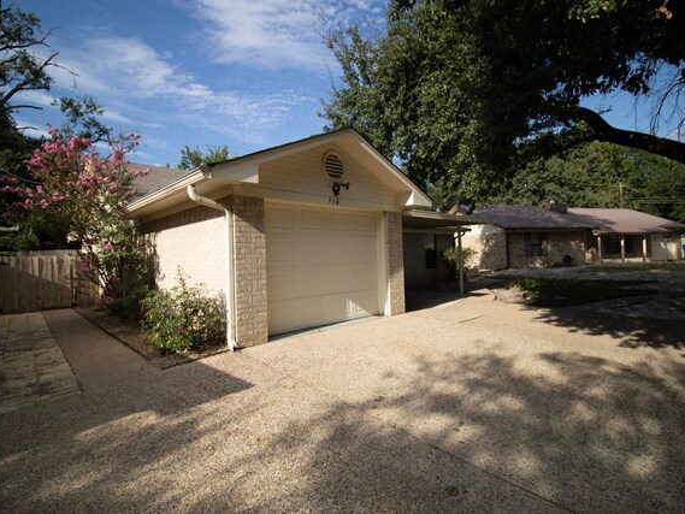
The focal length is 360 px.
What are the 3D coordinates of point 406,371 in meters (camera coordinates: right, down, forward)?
(0.87, 1.56, 4.87)

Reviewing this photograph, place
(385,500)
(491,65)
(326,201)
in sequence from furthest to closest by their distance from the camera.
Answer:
(326,201) → (491,65) → (385,500)

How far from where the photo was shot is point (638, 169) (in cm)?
4626

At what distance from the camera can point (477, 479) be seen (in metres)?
2.59

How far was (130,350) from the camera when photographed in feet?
20.6

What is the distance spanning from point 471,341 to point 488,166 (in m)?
3.45

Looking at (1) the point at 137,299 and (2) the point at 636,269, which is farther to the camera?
(2) the point at 636,269

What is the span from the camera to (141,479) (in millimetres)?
2672

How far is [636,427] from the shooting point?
3233 millimetres

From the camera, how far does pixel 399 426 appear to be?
3.38 m

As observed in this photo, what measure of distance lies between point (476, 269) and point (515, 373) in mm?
20298

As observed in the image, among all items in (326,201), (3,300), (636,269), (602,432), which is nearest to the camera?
(602,432)

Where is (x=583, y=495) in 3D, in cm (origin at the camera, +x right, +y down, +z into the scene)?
(161, 159, 240)

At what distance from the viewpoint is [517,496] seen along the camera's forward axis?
94.7 inches

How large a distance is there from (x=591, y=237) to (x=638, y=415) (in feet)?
93.0

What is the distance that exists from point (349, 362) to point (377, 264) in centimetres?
377

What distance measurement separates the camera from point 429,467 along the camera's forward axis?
2743mm

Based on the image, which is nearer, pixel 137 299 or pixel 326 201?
pixel 326 201

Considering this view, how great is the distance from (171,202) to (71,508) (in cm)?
591

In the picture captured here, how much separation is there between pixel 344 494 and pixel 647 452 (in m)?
2.45

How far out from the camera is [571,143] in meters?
7.18

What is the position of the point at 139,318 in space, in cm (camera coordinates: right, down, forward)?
(-508, 153, 884)

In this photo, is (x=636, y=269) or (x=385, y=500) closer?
(x=385, y=500)
